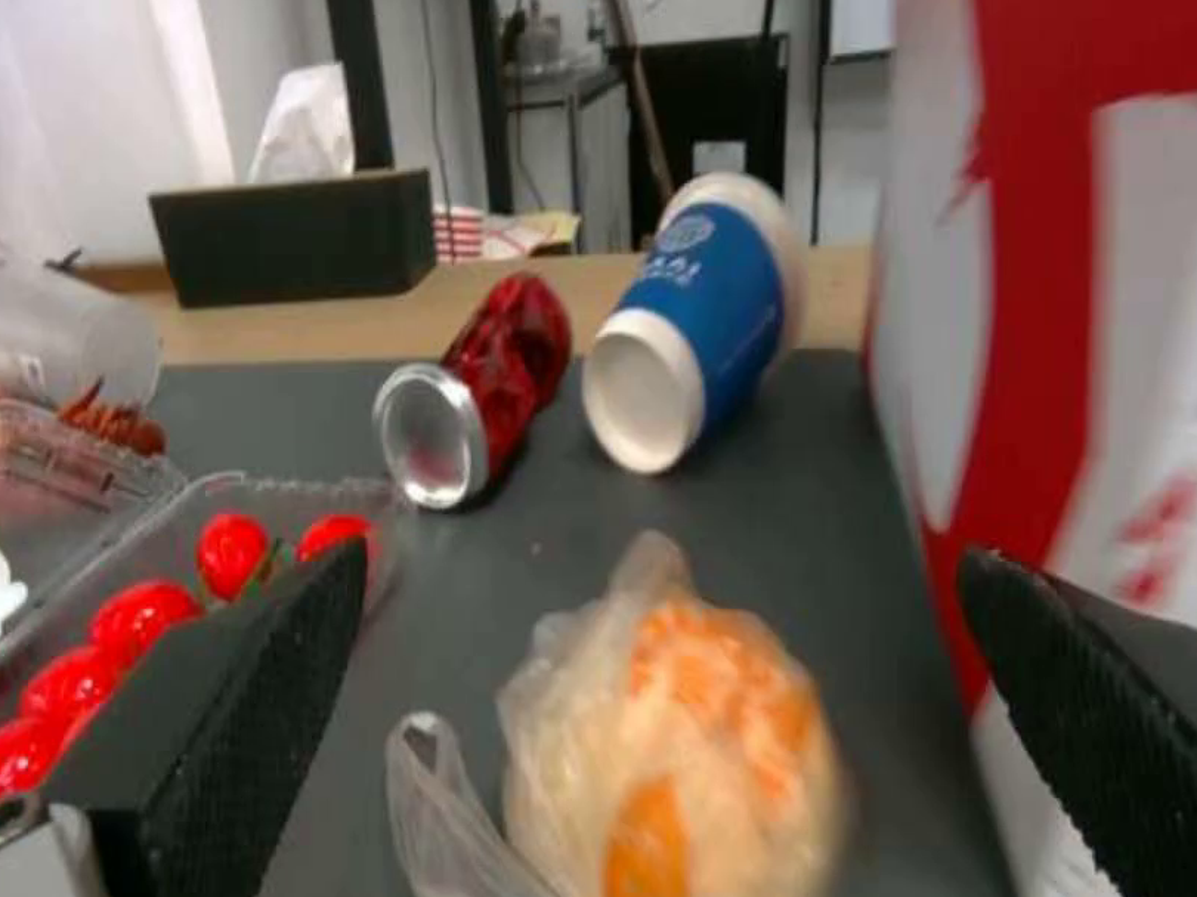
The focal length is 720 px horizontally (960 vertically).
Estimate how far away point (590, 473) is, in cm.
35.5
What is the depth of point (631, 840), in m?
0.13
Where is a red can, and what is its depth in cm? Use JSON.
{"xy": [479, 386], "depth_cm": 32.0}
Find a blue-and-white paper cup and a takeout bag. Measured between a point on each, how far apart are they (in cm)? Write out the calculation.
Blue-and-white paper cup: at (693, 336), depth ≈ 32.9 cm
Takeout bag: at (1144, 362), depth ≈ 12.3 cm
Difference in the image plane ≈ 6.8 cm
Depth difference = 32.9 − 12.3 = 20.6 cm
Total distance = √(difference in the image plane² + depth difference²) = √(6.8² + 20.6²) = 21.7 cm
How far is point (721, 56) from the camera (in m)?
2.39
